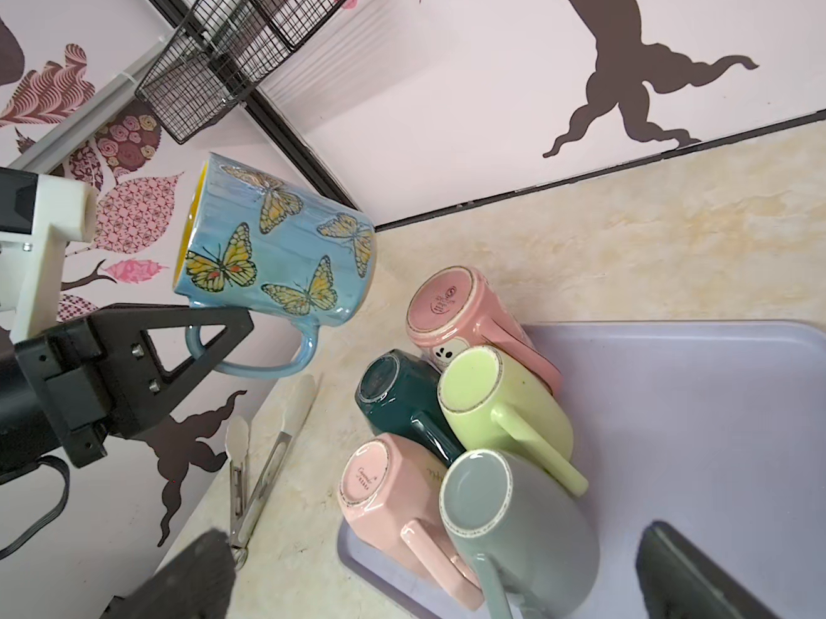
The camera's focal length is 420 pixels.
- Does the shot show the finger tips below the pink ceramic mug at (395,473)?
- yes
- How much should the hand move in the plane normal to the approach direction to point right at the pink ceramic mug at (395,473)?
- left 32 millimeters and down 145 millimeters
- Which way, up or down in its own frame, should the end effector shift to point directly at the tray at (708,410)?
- down
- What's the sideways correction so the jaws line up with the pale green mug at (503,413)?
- right 46 millimeters
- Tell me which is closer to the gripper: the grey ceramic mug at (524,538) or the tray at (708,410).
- the grey ceramic mug
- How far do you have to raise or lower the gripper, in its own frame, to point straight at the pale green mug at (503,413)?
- down 107 millimeters
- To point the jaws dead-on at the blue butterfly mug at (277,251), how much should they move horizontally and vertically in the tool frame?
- left 100 millimeters and up 3 millimeters
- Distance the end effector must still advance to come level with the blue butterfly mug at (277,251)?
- about 185 millimeters
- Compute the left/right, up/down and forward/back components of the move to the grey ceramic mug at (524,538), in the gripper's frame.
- right 51 millimeters, down 136 millimeters and forward 105 millimeters
